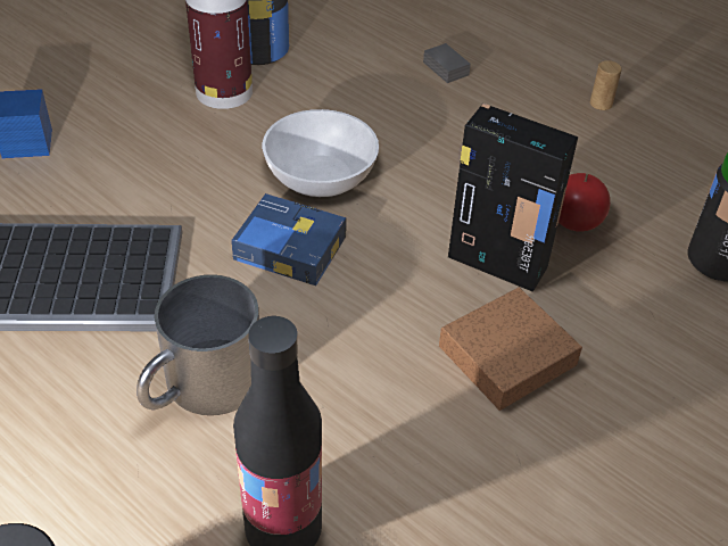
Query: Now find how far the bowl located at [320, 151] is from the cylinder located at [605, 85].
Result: 34.5 centimetres
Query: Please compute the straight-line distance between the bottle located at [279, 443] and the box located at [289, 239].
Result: 34.0 centimetres
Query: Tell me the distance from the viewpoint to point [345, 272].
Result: 96.8 centimetres
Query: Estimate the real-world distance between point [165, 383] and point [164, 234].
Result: 17.1 centimetres
